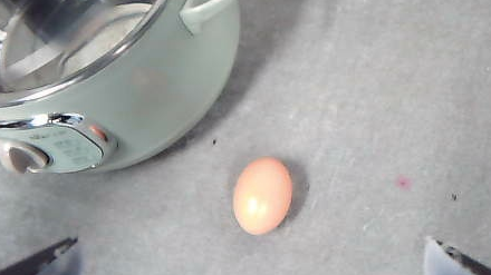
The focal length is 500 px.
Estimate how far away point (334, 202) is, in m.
0.383
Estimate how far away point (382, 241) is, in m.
0.364
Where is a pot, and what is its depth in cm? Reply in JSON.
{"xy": [167, 77], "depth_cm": 35.4}
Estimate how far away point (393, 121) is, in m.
0.397
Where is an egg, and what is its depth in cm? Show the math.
Location: (262, 195)
Edges: (262, 157), (262, 234)
Apparent size = 234 - 157 = 77 px
Actual size: about 5.8 cm
Distance = focal length * actual size / apparent size = 500 * 5.8 / 77 = 37.7 cm
